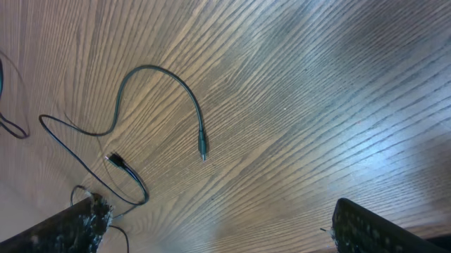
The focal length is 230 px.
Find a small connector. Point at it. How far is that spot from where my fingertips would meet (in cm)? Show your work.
Where the fingertips would meet: pixel (222, 209), depth ~ 9.5 cm
Small connector: pixel (115, 159), depth ~ 44.5 cm
Forward = object depth - fingertip depth = 44.5 - 9.5 = 35.0 cm
Right of the fingertips ~ -21.1 cm
Down from the fingertips ~ 3.1 cm
Straight-line distance = sqrt(forward**2 + right**2 + down**2) = sqrt(35.0**2 + (-21.1)**2 + 3.1**2) = 41.0 cm
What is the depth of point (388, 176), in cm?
24.5
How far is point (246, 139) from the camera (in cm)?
29.6
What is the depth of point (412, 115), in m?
0.207
